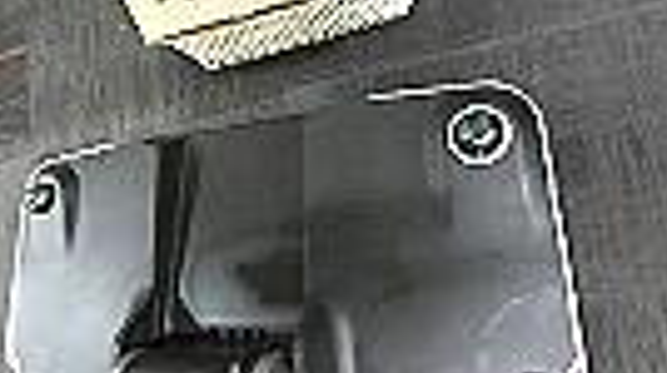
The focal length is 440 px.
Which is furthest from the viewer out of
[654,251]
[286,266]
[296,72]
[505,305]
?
[296,72]

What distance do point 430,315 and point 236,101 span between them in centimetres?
55.0

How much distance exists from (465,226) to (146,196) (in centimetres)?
36.2

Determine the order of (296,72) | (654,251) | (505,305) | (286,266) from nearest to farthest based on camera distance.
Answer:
(505,305)
(286,266)
(654,251)
(296,72)

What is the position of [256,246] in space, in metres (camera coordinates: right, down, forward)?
(-0.087, 0.067, 0.488)

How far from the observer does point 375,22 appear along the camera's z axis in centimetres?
70.2

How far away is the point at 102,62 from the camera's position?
889 millimetres

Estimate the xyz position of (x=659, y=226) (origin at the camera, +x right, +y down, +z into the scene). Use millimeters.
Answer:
(432, 53, 596)

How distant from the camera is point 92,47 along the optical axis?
89.9cm

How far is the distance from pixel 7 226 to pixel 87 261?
2.020ft

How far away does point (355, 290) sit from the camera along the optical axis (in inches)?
16.45

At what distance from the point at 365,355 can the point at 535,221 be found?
7.60 inches

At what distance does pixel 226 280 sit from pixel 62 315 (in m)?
0.218

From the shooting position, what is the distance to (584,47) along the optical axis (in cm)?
63.0

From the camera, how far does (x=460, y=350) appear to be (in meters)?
0.384

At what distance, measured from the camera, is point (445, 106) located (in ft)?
1.342

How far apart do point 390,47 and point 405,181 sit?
1.226 feet

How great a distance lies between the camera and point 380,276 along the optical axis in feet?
1.353

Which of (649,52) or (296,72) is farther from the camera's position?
(296,72)

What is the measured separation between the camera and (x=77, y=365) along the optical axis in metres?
0.502

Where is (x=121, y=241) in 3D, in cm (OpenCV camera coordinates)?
(-25.4, 6.6, 51.0)

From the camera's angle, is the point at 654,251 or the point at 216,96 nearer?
the point at 654,251
